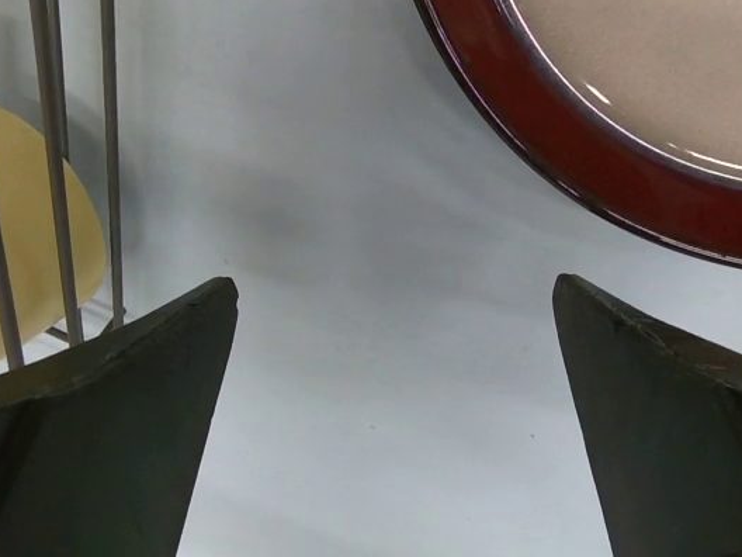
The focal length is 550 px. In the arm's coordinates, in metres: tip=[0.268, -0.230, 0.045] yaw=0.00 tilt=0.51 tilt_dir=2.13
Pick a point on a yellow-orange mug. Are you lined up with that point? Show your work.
Yellow-orange mug: at (30, 220)
Where the gripper would land: (421, 234)
Gap right in the image ≈ -0.114 m
Gap up in the image ≈ 0.010 m
Image right, in the arm's axes = (cos(yaw), sin(yaw)) = (cos(0.00), sin(0.00)) = (1.000, 0.000)
Image up, in the arm's axes = (-sin(yaw), cos(yaw)) = (0.000, 1.000)
Move = gap right × image right + gap up × image up = -0.114 × (1.000, 0.000) + 0.010 × (0.000, 1.000) = (-0.114, 0.010) m
New position = tip + move = (0.268, -0.230) + (-0.114, 0.010) = (0.154, -0.220) m
Length of the move = √((-0.114)² + 0.010²) = 0.114 m
Lined up (within 0.02 m)? 0.114 ≥ 0.02, so no
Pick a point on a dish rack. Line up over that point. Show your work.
Dish rack: at (44, 93)
Where the gripper would land: (421, 234)
Gap right in the image ≈ -0.124 m
Gap up in the image ≈ 0.042 m
Image right, in the arm's axes = (cos(yaw), sin(yaw)) = (cos(0.00), sin(0.00)) = (1.000, 0.000)
Image up, in the arm's axes = (-sin(yaw), cos(yaw)) = (0.000, 1.000)
Move = gap right × image right + gap up × image up = -0.124 × (1.000, 0.000) + 0.042 × (0.000, 1.000) = (-0.124, 0.042) m
New position = tip + move = (0.268, -0.230) + (-0.124, 0.042) = (0.144, -0.188) m
Length of the move = √((-0.124)² + 0.042²) = 0.131 m
Lined up before the move (within 0.02 m)? 0.131 ≥ 0.02, so no
